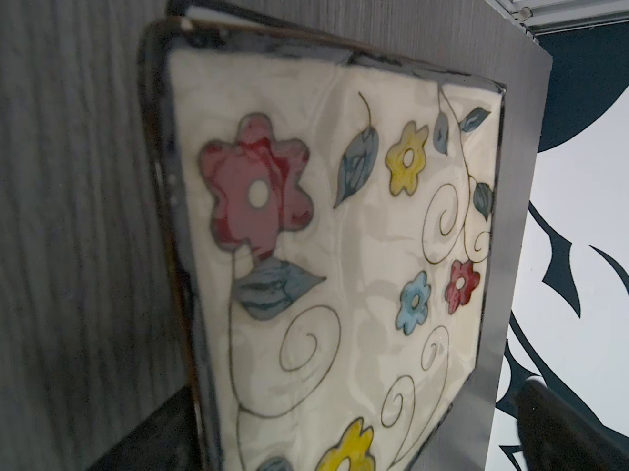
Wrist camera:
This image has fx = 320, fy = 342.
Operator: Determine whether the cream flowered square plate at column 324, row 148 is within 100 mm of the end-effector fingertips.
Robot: Yes.
